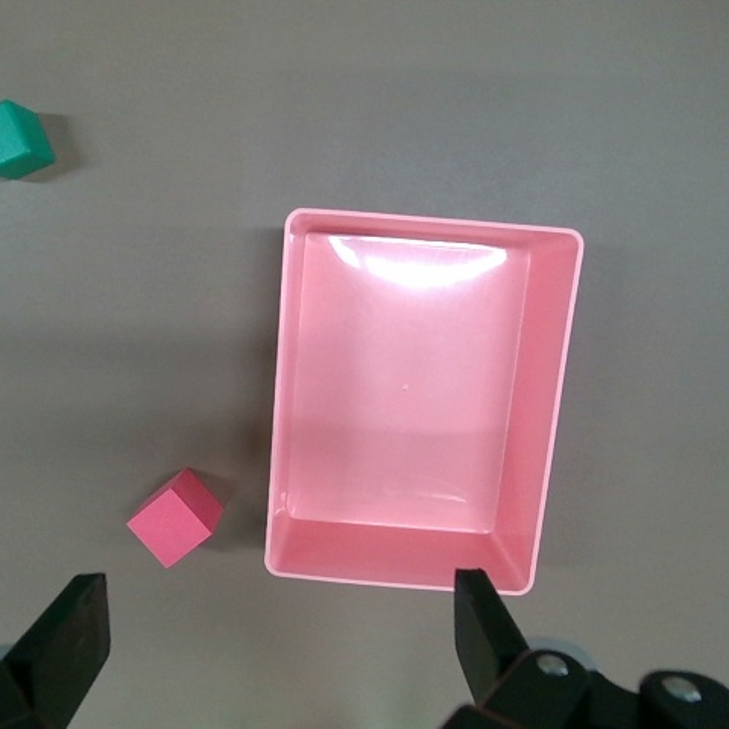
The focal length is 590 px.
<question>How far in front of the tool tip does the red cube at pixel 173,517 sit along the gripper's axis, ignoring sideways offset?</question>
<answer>Close to 385mm.</answer>
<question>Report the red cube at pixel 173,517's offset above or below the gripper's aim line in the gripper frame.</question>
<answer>Go 129mm down.</answer>
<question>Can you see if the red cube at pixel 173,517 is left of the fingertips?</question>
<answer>Yes</answer>
